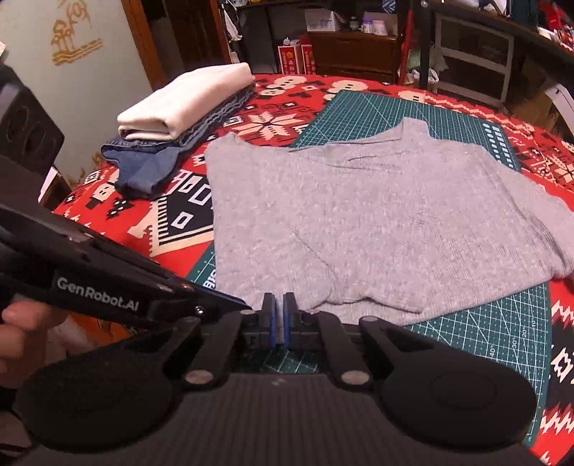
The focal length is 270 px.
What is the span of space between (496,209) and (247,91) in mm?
428

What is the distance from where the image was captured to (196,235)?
242mm

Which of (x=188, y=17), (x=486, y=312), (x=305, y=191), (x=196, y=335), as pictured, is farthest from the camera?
(x=188, y=17)

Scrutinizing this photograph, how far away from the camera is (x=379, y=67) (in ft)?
3.678

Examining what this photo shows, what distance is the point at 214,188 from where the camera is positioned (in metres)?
0.255

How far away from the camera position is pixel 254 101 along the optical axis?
0.441 metres

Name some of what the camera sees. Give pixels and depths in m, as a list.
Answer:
- red patterned cloth (107, 212): 0.295 m
- green cutting mat (481, 333): 0.135 m

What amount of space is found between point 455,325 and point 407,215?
9.3 centimetres

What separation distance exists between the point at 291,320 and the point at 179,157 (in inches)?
11.42

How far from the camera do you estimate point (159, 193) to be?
11.69 inches

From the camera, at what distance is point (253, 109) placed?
41.6cm

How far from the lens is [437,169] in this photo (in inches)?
9.30

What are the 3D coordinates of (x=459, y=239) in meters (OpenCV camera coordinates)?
(0.146, 0.003, 0.178)

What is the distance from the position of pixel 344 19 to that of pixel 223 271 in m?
1.579

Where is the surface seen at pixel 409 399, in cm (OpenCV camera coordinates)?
(2.7, 3.4, 4.2)

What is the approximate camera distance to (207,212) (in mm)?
261

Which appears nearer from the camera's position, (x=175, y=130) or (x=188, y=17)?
(x=175, y=130)

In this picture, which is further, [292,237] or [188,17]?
[188,17]
